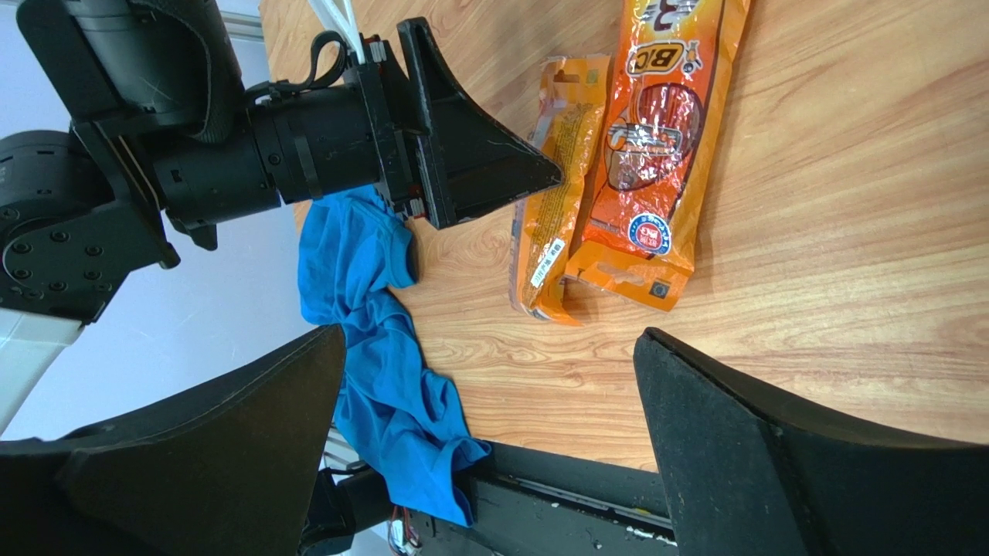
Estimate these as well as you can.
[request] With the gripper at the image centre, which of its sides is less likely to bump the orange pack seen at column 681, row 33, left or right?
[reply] left
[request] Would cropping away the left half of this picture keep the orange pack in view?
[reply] yes
